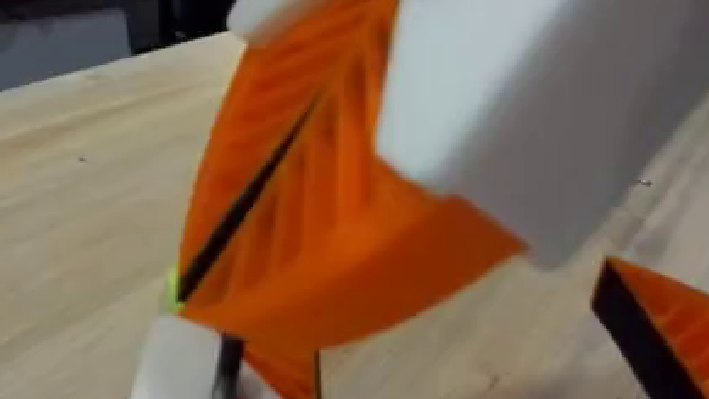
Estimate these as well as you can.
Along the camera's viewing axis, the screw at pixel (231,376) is 0.13 metres out.
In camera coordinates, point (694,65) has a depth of 0.09 metres.
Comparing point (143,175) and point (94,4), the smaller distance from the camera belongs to point (143,175).
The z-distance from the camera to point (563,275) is 0.48 metres.
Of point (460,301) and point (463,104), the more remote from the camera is point (460,301).
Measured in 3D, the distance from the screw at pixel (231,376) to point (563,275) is 0.40 metres.
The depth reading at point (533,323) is 0.43 metres.
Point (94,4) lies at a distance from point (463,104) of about 1.73 metres.
